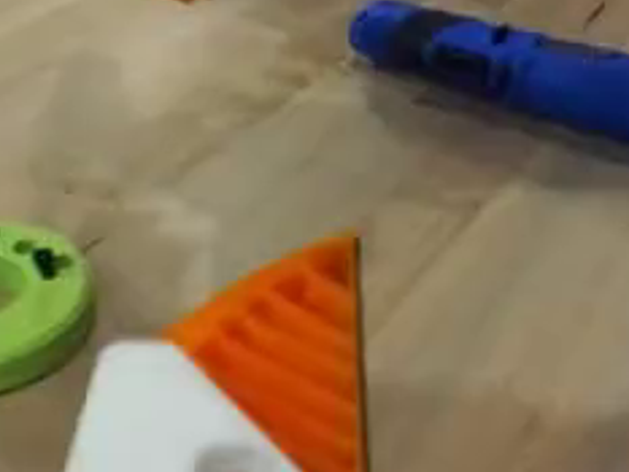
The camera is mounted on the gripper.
(1) Work out how far point (619, 408) is from the camera's viewpoint.
a. 73.7 cm
b. 38.3 cm
c. 19.9 cm
Solution: b.
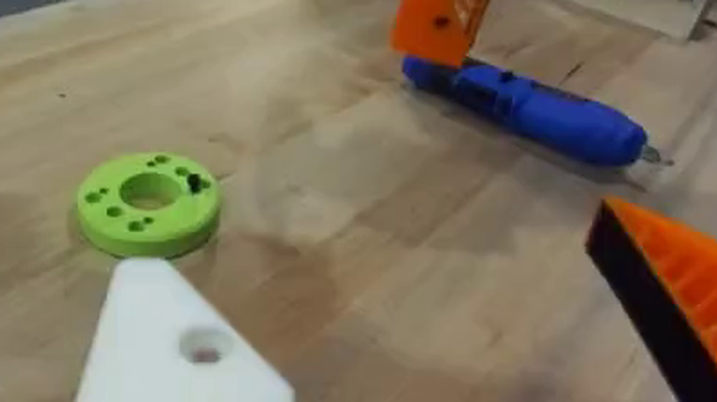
(2) Work out how far point (328, 160) is from the camera's viewpoint.
a. 27.2 cm
b. 8.2 cm
c. 14.9 cm
d. 49.8 cm
Solution: d.
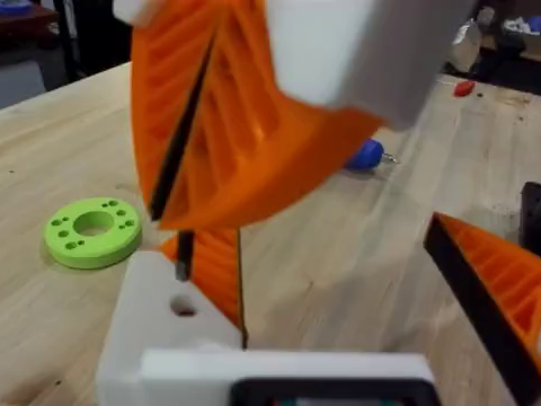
(3) Work out how far point (445, 326) is from the camera's viewpoint.
a. 78.9 cm
b. 36.5 cm
Solution: b.
